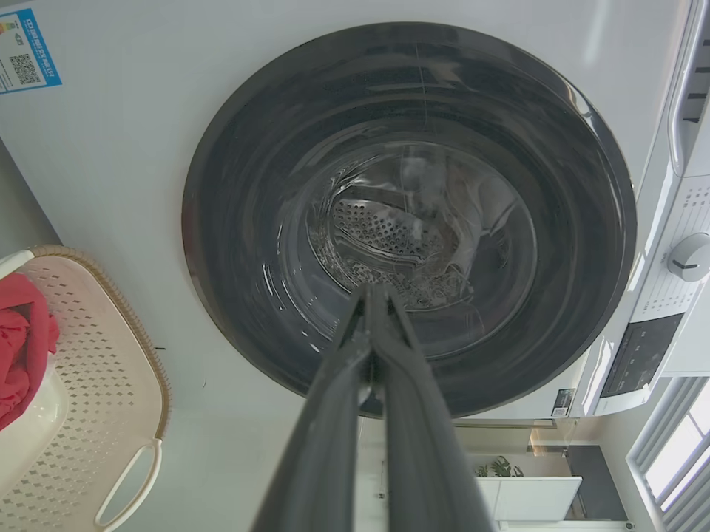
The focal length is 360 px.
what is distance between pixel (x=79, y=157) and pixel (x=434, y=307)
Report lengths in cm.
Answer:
Best guess: 45.8cm.
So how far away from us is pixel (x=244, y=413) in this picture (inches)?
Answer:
23.3in from the camera.
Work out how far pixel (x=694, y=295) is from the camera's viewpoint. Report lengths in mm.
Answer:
Around 439mm.
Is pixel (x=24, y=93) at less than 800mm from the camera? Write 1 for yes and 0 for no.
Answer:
1
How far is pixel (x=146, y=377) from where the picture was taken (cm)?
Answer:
Its depth is about 46.8cm.
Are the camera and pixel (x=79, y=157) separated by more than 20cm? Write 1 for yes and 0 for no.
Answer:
1
